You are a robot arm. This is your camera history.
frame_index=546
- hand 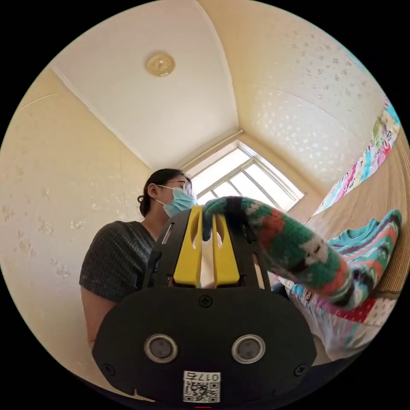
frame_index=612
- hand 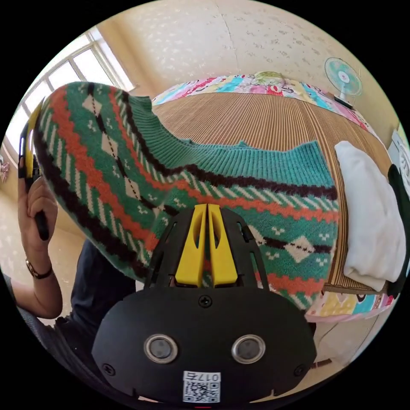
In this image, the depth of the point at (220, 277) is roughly 2.4 inches.
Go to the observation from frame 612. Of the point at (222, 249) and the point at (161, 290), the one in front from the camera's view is the point at (161, 290).
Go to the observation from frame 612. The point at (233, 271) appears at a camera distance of 2.5 inches.
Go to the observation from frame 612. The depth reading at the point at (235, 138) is 12.0 inches.
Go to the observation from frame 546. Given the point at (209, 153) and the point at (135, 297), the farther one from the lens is the point at (209, 153).
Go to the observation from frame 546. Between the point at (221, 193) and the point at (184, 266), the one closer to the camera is the point at (184, 266).
